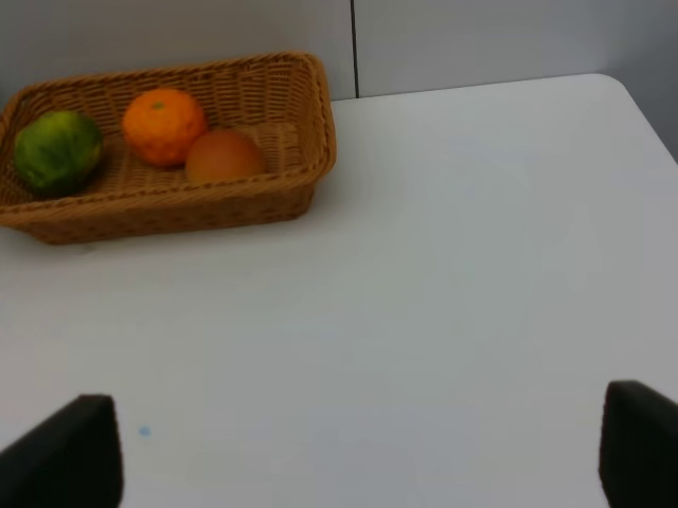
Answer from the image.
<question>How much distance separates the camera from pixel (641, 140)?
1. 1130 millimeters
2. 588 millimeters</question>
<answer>2. 588 millimeters</answer>
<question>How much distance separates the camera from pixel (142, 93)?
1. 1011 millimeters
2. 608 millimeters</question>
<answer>2. 608 millimeters</answer>
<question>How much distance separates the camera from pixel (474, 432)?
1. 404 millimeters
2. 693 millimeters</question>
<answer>1. 404 millimeters</answer>
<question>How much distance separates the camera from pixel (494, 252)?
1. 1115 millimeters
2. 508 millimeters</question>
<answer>2. 508 millimeters</answer>
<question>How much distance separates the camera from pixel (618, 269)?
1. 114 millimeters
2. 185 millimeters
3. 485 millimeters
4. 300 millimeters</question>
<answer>3. 485 millimeters</answer>
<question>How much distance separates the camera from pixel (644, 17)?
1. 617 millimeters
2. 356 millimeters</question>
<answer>1. 617 millimeters</answer>
